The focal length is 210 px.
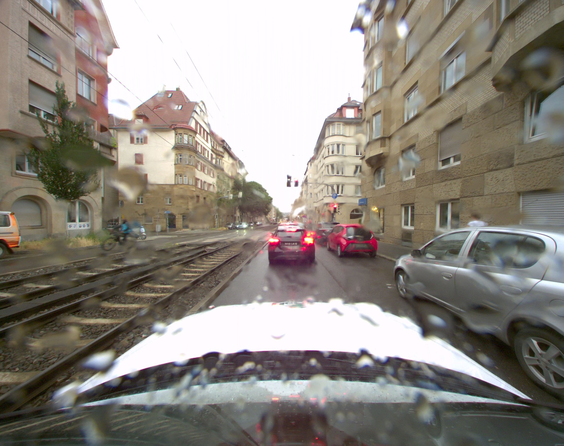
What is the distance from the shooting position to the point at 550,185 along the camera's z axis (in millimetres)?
5448

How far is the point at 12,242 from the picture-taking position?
351 inches

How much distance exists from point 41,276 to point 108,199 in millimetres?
38804

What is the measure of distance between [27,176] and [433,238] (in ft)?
69.4

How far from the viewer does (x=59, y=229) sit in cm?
1499

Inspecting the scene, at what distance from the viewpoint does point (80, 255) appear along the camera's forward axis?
9.83 m

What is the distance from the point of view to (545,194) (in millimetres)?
5654

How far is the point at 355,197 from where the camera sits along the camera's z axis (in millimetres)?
34243

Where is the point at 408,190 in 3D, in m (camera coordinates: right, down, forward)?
(6.85, -1.71, 11.79)

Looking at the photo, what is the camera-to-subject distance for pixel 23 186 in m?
13.0

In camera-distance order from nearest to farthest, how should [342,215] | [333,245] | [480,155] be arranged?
[480,155]
[333,245]
[342,215]

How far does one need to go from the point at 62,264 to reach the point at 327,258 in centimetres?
949

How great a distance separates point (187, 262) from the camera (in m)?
8.24

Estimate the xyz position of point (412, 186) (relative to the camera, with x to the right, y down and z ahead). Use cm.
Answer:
(683, -190, 1140)

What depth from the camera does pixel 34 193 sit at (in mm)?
13519

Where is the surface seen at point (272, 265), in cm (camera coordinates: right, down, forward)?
(-48, 156, 761)

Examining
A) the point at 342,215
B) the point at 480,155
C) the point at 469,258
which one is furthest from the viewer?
the point at 342,215

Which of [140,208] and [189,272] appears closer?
[189,272]

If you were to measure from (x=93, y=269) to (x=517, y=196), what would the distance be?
1383 cm

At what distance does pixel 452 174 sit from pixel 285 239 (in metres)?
7.36

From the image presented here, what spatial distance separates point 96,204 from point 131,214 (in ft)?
62.8

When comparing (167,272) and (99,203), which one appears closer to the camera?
(167,272)

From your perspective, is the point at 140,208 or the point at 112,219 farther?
the point at 112,219
